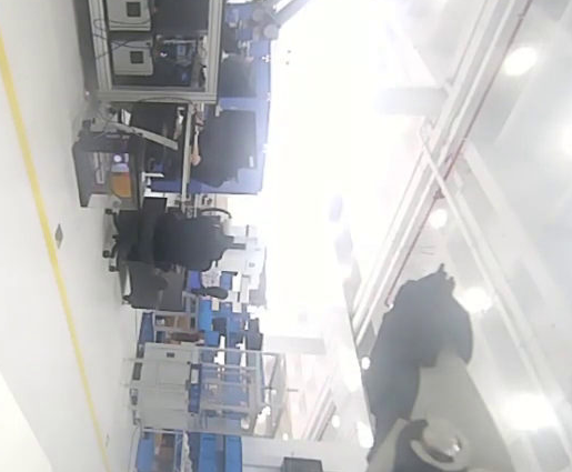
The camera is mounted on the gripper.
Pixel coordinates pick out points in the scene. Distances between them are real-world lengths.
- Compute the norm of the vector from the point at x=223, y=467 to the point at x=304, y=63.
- approx. 4641 millimetres
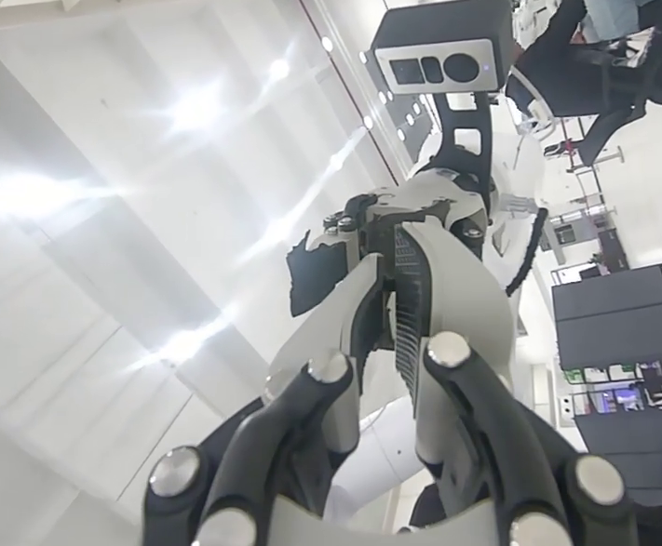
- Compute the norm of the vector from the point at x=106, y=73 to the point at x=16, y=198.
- approx. 1621 millimetres
